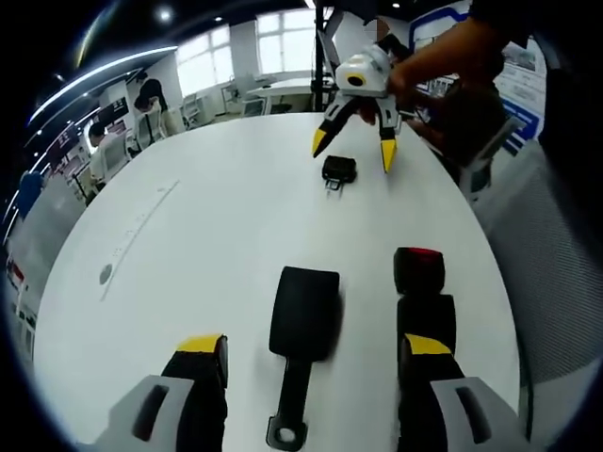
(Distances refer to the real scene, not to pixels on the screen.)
Prompt: I'm wondering how far point (470,173) is from point (381,218). A rough figure will do.
Response: 650 mm

Prompt: What distance separates point (301,281) from the camera? A rough figure will do.
Response: 153 mm

Prompt: What's the distance from my viewpoint to point (381,218)? A rough figure will do.
Response: 237 mm

Prompt: what depth is point (213,144) at
A rough figure will do.
Response: 454 mm

Prompt: What is the distance between point (345,369) and point (301,281), measured point to point? A rough figure will do.
Response: 82 mm

Prompt: Identify whichever of point (470,173) and point (236,358) lies farther from the camera.
Response: point (470,173)

Prompt: How far does point (305,393) lie from the point of view of this shot? A rough figure will do.
Response: 119 mm

Prompt: If I drew a straight line from point (305,393) to point (236,358), how long would it be? A rough figure will do.
Response: 65 mm

